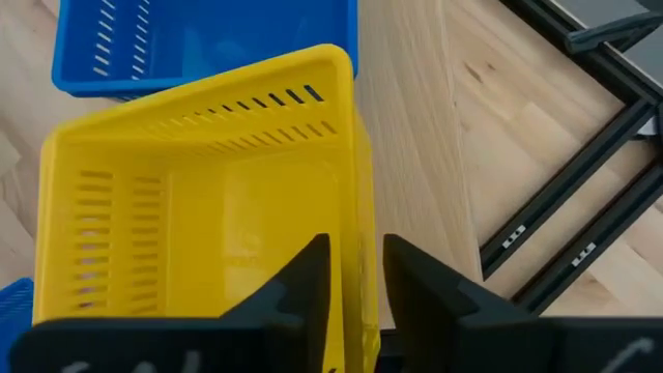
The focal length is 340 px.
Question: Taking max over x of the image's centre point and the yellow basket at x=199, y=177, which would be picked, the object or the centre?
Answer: the centre

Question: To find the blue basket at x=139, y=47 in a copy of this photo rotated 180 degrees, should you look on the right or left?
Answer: right

